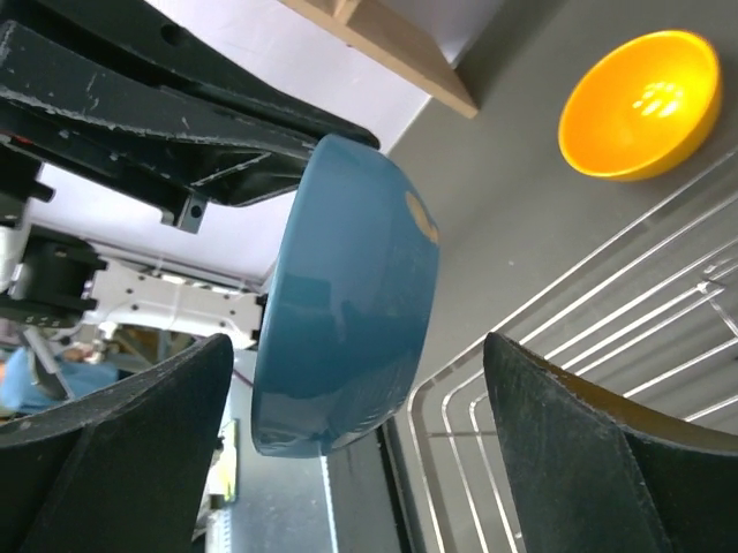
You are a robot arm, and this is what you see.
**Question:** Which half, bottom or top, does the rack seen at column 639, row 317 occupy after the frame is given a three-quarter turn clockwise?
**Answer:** Top

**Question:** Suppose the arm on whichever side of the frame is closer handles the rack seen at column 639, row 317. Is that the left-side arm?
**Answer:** No

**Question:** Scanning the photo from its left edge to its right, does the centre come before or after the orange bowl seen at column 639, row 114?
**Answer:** Before

